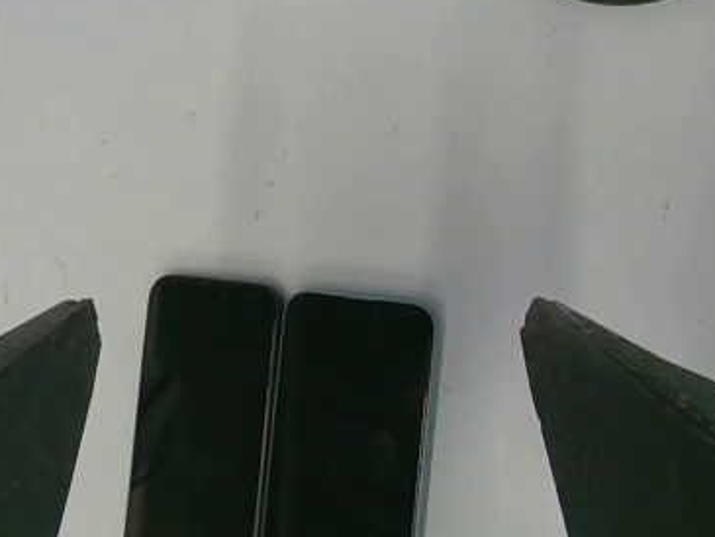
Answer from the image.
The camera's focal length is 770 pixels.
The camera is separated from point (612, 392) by 10.9 centimetres.
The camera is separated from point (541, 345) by 14.2 centimetres.
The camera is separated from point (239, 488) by 35.2 centimetres.
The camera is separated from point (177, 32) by 39.0 centimetres.
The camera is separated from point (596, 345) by 11.7 centimetres.
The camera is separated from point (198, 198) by 37.9 centimetres.
